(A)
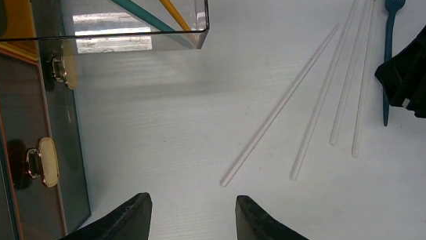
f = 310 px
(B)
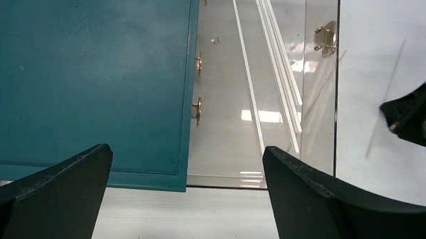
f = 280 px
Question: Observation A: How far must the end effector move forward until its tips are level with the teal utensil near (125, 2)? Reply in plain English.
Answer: The teal utensil near (125, 2): 7 inches.

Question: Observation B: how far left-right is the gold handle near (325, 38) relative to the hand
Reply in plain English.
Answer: My estimate is 7 inches right.

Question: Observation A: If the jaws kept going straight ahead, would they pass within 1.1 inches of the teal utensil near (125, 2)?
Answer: nope

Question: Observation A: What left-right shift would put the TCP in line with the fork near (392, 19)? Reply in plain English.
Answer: Probably 9 inches right.

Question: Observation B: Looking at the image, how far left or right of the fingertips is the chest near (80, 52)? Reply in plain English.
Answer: It's 4 inches left.

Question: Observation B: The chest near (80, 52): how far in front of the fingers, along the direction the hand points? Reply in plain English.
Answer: 5 inches.

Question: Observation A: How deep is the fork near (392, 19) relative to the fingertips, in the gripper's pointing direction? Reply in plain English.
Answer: About 11 inches along the axis.

